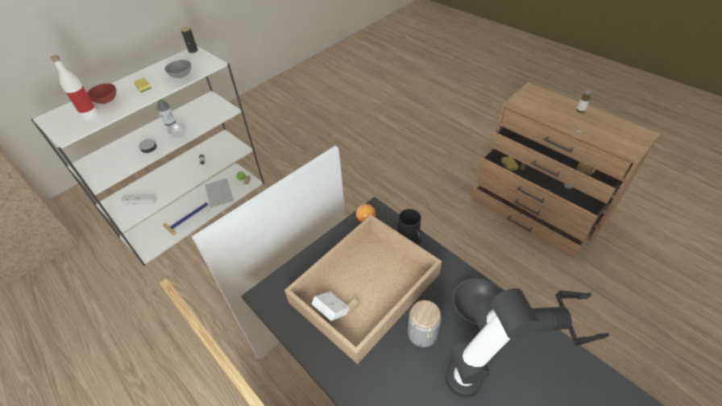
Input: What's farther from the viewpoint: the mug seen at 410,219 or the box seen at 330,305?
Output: The mug.
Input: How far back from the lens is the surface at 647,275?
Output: Approx. 2.40 metres.
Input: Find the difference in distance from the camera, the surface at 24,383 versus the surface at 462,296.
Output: Approx. 0.77 metres.
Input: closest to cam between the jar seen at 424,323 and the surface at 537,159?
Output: The jar seen at 424,323.
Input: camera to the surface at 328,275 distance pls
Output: Approx. 1.45 metres.
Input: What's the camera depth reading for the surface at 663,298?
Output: Approx. 2.30 metres.
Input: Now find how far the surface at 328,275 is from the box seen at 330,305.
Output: Approx. 0.16 metres.
